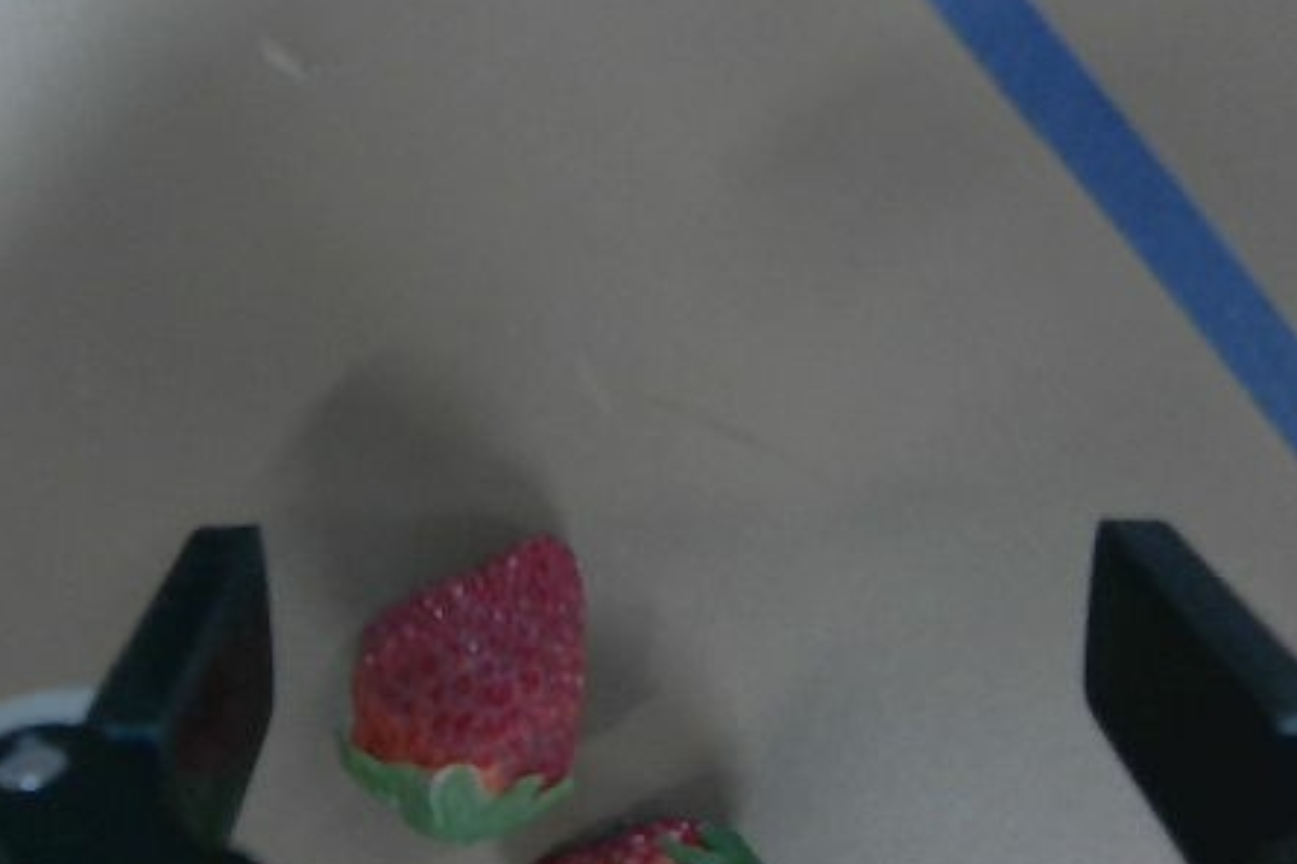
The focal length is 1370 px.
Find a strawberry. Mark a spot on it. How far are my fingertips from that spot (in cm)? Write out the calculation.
Where the fingertips would meet: at (673, 575), depth ≈ 15.9 cm
Strawberry: at (469, 672), depth ≈ 17.1 cm
Ahead = object depth − fingertip depth = 17.1 − 15.9 = 1.2 cm
Right of the fingertips ≈ -2.5 cm
Down from the fingertips ≈ 1.5 cm
Total distance = √(ahead² + right² + down²) = √(1.2² + (-2.5)² + 1.5²) = 3.2 cm
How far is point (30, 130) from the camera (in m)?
0.180
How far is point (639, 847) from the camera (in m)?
0.188
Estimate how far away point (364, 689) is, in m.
0.174
